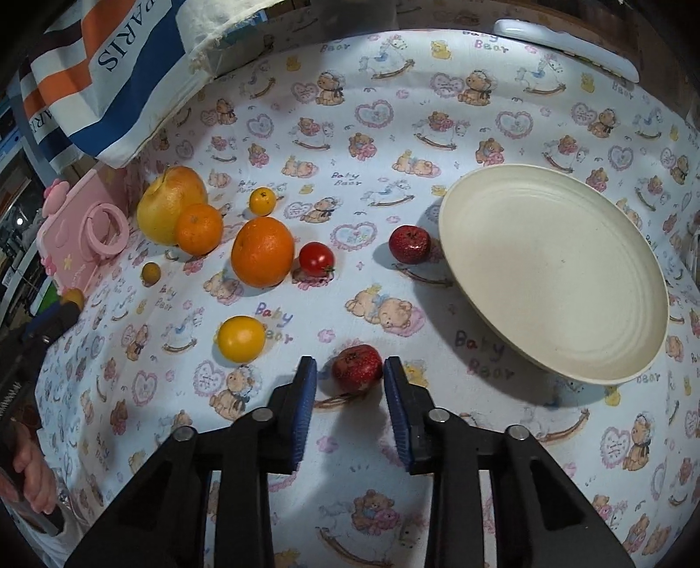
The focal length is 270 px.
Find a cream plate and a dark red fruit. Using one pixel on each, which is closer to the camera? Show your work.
Cream plate: at (547, 261), depth ≈ 15.0 cm
Dark red fruit: at (317, 261), depth ≈ 17.4 cm
Depths: 15.0 < 17.4
Answer: cream plate
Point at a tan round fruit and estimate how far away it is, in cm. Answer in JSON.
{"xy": [178, 188], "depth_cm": 21.2}
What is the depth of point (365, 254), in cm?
19.1
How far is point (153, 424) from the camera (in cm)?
14.2
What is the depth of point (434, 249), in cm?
18.2
